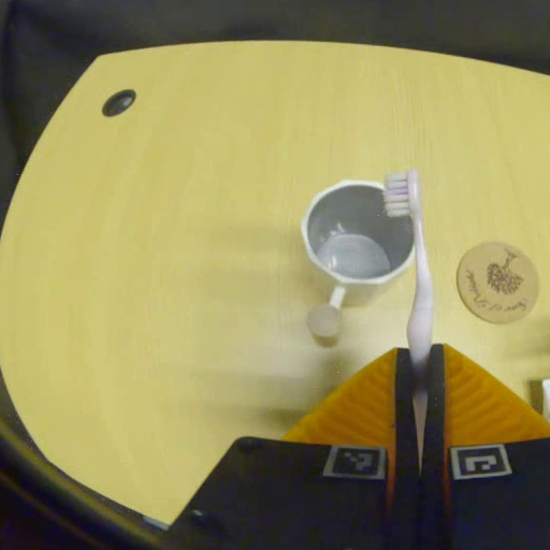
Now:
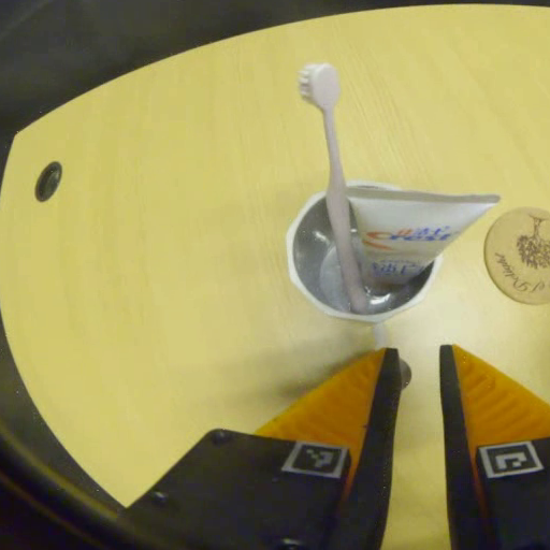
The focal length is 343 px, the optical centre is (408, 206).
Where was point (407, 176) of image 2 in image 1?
hidden
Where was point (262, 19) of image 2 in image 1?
[341, 34]
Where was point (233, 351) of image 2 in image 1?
[216, 283]
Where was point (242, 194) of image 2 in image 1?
[277, 164]
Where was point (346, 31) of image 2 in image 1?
[406, 64]
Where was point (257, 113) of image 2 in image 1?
[312, 107]
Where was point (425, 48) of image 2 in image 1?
[466, 96]
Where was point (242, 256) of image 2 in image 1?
[258, 210]
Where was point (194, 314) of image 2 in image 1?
[197, 243]
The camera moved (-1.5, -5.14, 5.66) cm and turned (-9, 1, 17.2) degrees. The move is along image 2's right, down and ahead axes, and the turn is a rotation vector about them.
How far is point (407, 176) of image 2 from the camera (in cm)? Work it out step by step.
Same point in image 1: hidden, so can't triangulate
Depth by eye ≈ 34.1 cm
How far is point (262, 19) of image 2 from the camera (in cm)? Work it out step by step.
Same point in image 1: (341, 34)
Lens distortion: too large to triangulate
Depth by eye ≈ 45.4 cm
